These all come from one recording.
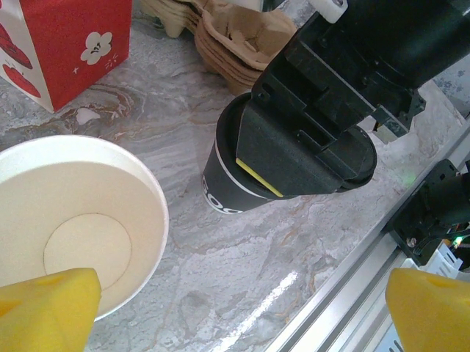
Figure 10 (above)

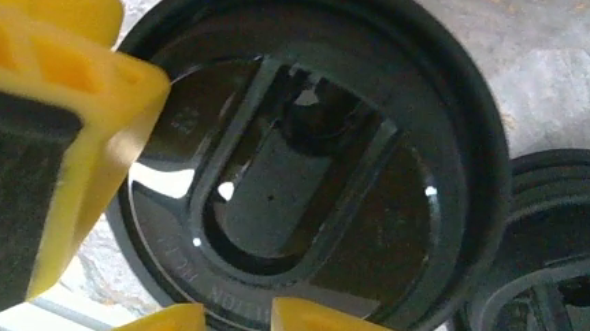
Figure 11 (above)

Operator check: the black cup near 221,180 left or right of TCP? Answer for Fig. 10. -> Left.
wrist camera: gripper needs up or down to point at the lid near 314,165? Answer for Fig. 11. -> Up.
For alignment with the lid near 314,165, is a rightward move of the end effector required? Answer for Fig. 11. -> Yes.
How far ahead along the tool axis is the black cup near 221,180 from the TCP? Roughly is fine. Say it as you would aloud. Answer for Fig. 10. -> Thirteen centimetres.
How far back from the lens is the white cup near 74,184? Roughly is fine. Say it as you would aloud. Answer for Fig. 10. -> Eighteen centimetres.
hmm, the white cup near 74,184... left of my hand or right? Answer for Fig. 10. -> Left.
